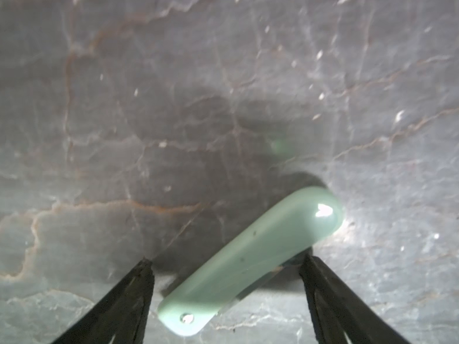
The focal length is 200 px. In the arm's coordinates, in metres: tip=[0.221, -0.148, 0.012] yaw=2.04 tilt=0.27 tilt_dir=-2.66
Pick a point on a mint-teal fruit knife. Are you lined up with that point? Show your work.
Mint-teal fruit knife: pixel (304, 219)
Spot straight below the gripper: (229, 272)
Error right in the image: about 0.031 m
Error up in the image: about 0.030 m
Image right, in the arm's axes = (cos(yaw), sin(yaw)) = (cos(2.04), sin(2.04)) = (-0.452, 0.892)
Image up, in the arm's axes = (-sin(yaw), cos(yaw)) = (-0.892, -0.452)
Move = error right * image right + error up * image up = 0.031 * (-0.452, 0.892) + 0.030 * (-0.892, -0.452) = (-0.041, 0.014) m
New position = tip + move = (0.221, -0.148) + (-0.041, 0.014) = (0.180, -0.134) m
Length of the move = sqrt((-0.041)^2 + 0.014^2) = 0.043 m
Lined up (within 0.02 m)? 0.043 >= 0.02, so no
